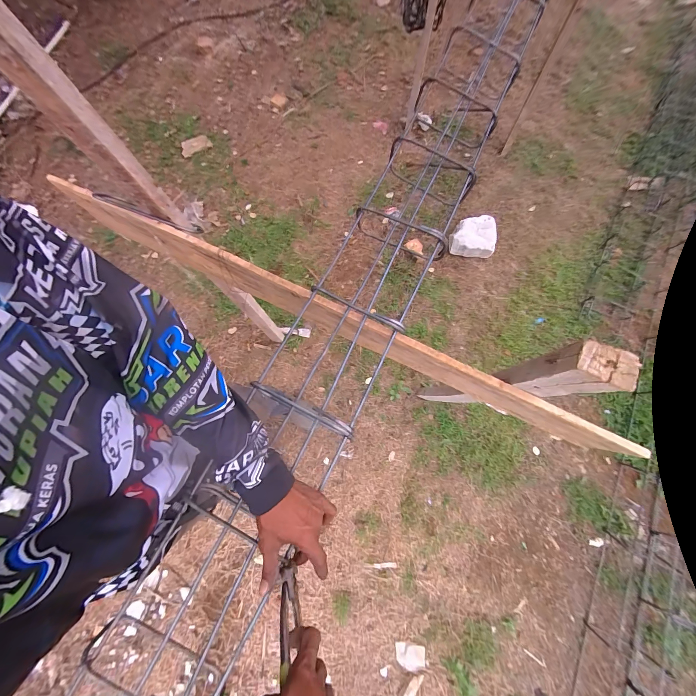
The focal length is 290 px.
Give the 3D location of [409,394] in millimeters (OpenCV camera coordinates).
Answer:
(269, 202, 1281)

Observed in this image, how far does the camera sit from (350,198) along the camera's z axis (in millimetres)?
1570

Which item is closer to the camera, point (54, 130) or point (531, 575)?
point (531, 575)

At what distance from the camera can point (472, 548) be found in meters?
1.092

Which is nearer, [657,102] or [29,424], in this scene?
[29,424]

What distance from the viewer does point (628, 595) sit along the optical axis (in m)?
1.020

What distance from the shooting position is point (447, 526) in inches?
43.85

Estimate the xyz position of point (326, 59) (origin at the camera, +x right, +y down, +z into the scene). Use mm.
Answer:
(-127, -1719, 1750)

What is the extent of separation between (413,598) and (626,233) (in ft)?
6.145

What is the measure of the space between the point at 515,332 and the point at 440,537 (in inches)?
36.09

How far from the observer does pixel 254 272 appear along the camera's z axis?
55.7 cm

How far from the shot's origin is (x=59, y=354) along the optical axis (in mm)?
220

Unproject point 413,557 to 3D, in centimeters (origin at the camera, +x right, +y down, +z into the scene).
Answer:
(24.4, 77.9, 109.1)

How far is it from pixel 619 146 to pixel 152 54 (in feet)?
8.905

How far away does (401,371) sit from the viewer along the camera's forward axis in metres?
1.321

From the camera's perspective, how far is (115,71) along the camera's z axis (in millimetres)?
1691

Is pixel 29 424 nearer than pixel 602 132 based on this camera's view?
Yes

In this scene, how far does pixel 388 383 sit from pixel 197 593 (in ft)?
3.496

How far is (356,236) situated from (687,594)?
1.877 metres

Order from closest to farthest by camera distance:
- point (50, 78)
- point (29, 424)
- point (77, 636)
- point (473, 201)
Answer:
point (29, 424), point (50, 78), point (77, 636), point (473, 201)

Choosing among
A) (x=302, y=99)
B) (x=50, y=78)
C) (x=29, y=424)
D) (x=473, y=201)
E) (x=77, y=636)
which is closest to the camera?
(x=29, y=424)

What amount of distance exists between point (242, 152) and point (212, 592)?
207.3 cm

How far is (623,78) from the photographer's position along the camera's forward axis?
1698 mm
